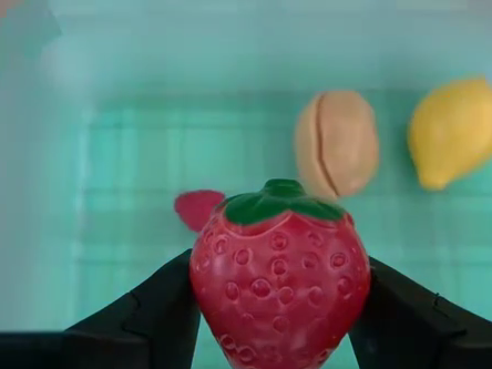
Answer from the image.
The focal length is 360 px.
<question>Is the sign of range_to(the yellow lemon) minus range_to(the red strawberry at <279, 267>) negative or positive?</question>
<answer>Positive.</answer>
<question>Once the photo is flipped left to right, which side of the frame holds the yellow lemon, right or left?</question>
<answer>Left.</answer>
<question>Where would the brown nut at <337, 145> land, top or bottom, once the image is given a quarter-turn clockwise?</question>
<answer>Bottom.</answer>
<question>If the brown nut at <337, 145> tows the yellow lemon behind it, which way is the pair heading in the image, left or right?</question>
<answer>Left.</answer>
